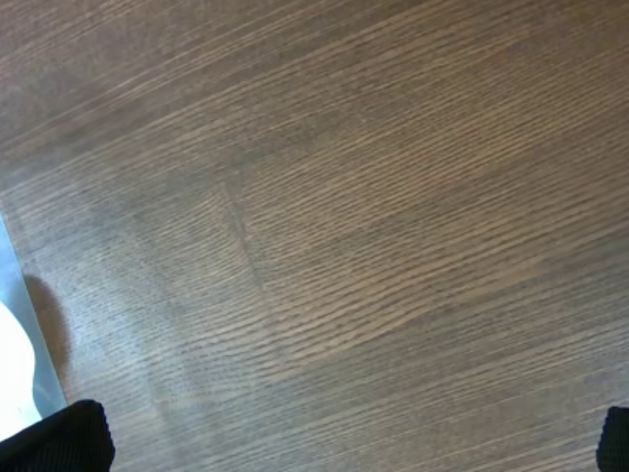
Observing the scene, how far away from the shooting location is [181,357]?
26.4 cm

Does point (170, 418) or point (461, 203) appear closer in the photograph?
point (461, 203)

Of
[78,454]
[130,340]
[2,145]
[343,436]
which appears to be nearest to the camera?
[78,454]

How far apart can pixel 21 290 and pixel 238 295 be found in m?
0.122

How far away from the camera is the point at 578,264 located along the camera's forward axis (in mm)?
224

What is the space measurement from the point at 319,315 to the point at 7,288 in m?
0.170

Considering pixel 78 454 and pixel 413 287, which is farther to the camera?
pixel 413 287

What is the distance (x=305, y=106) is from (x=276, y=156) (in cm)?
2.9

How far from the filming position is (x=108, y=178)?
0.276 meters

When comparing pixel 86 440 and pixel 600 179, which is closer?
pixel 86 440

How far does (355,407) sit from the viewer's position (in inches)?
9.60

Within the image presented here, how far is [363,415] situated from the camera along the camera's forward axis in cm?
24.3

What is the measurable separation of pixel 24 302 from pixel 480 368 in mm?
239

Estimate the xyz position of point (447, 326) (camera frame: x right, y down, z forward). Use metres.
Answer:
(0.064, 0.043, 0.236)

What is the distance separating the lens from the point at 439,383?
236 millimetres

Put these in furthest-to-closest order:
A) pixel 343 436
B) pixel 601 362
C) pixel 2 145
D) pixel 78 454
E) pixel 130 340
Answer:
pixel 2 145 > pixel 130 340 > pixel 343 436 > pixel 601 362 > pixel 78 454

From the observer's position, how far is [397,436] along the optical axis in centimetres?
23.9

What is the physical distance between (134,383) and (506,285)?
19.5 cm

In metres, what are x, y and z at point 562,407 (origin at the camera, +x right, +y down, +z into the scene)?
(0.115, 0.079, 0.224)

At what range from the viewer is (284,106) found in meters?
0.257

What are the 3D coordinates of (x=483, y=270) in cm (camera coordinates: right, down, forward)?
(8.0, 1.6, 23.3)

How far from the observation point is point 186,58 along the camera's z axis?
26.9cm

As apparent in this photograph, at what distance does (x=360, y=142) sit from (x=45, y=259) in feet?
0.591
